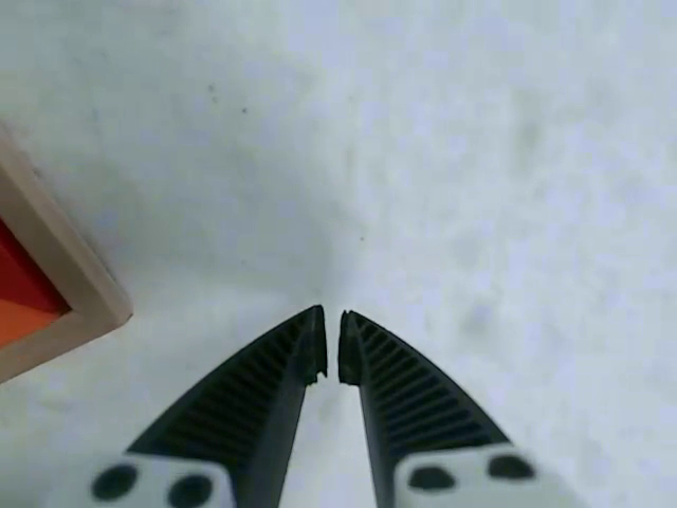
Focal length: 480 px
> is the spot at <230, 337> nearer to camera compared to the white tabletop at <475, 159>
Answer in JSON.
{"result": false}
> is the spot at <414, 457> nearer to camera compared to the spot at <409, 274>
Answer in JSON.
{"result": true}
> is the spot at <198, 389> nearer to camera compared to the spot at <299, 314>
Answer in JSON.
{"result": true}
